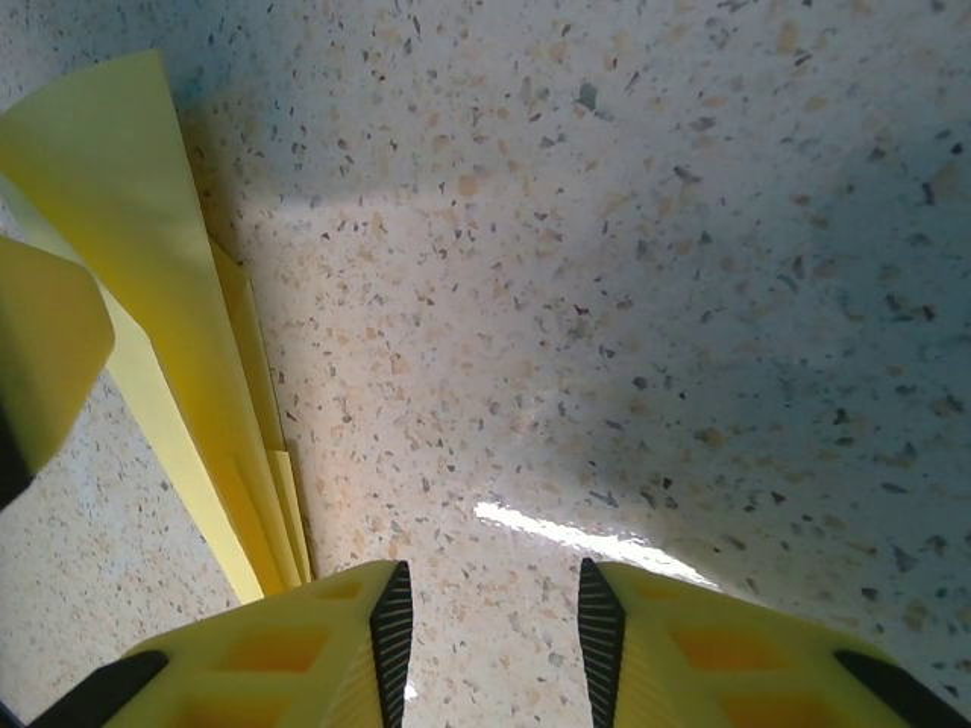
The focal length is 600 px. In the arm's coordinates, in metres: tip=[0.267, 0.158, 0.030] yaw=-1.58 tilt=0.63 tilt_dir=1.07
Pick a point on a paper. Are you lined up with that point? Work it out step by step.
Paper: pixel (96, 185)
Spot straight below the gripper: (565, 532)
Offset right in the picture ≈ -0.116 m
Offset up in the picture ≈ 0.071 m
Picture right, in the arm's axes = (cos(yaw), sin(yaw)) = (cos(-1.58), sin(-1.58)) = (-0.009, -1.000)
Picture up, in the arm's axes = (-sin(yaw), cos(yaw)) = (1.000, -0.009)
Move = offset right × picture right + offset up × picture up = -0.116 × (-0.009, -1.000) + 0.071 × (1.000, -0.009) = (0.072, 0.115) m
Goal = tip + move = (0.267, 0.158) + (0.072, 0.115) = (0.339, 0.273) m
Length of the move = √(0.072² + 0.115²) = 0.136 m
Lined up (within 0.02 m)? 0.136 ≥ 0.02, so no
